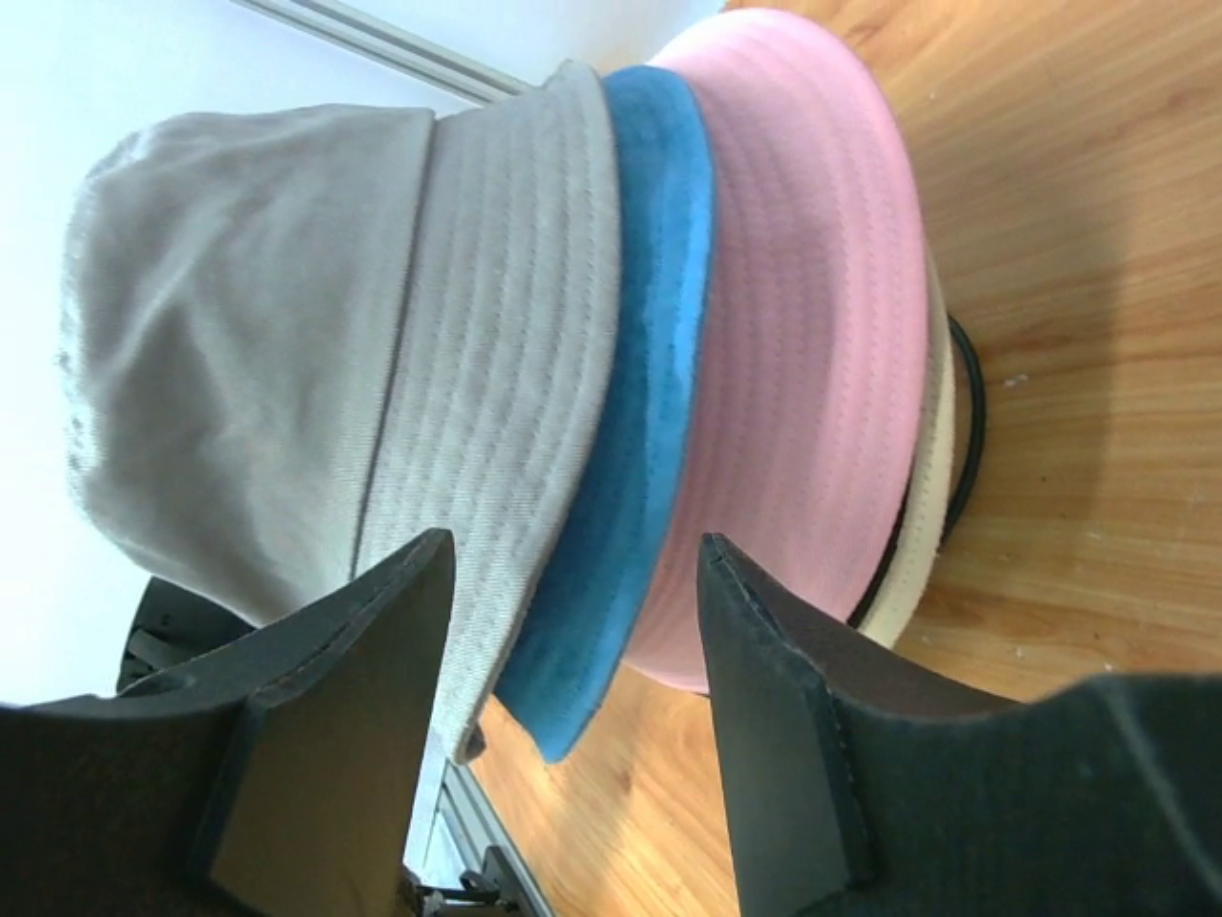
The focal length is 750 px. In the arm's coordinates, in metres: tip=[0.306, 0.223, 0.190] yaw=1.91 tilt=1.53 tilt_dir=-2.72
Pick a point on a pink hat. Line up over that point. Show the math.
Pink hat: at (816, 325)
Going straight down, the gripper lands at: (1130, 681)
Gap right in the picture: about 0.024 m, after correcting for the viewing angle (in raw pixels, the point is left of the landing spot)
Gap up in the picture: about 0.066 m
Picture right, in the arm's axes = (cos(yaw), sin(yaw)) = (cos(1.91), sin(1.91)) = (-0.333, 0.943)
Picture up, in the arm's axes = (-sin(yaw), cos(yaw)) = (-0.943, -0.333)
Move = gap right * picture right + gap up * picture up = 0.024 * (-0.333, 0.943) + 0.066 * (-0.943, -0.333) = (-0.070, 0.001) m
New position = tip + move = (0.306, 0.223) + (-0.070, 0.001) = (0.236, 0.224) m
Distance to move = sqrt((-0.070)^2 + 0.001^2) = 0.070 m
Lined up before moving (within 0.02 m)? 0.070 >= 0.02, so no
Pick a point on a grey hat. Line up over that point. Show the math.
Grey hat: at (340, 314)
Going straight down, the gripper lands at: (1130, 681)
Gap right in the picture: about -0.023 m
Gap up in the picture: about 0.062 m
Picture right, in the arm's axes = (cos(yaw), sin(yaw)) = (cos(1.91), sin(1.91)) = (-0.333, 0.943)
Picture up, in the arm's axes = (-sin(yaw), cos(yaw)) = (-0.943, -0.333)
Move = gap right * picture right + gap up * picture up = -0.023 * (-0.333, 0.943) + 0.062 * (-0.943, -0.333) = (-0.051, -0.042) m
New position = tip + move = (0.306, 0.223) + (-0.051, -0.042) = (0.255, 0.181) m
Distance to move = sqrt((-0.051)^2 + (-0.042)^2) = 0.066 m
Lined up before moving (within 0.02 m)? 0.066 >= 0.02, so no
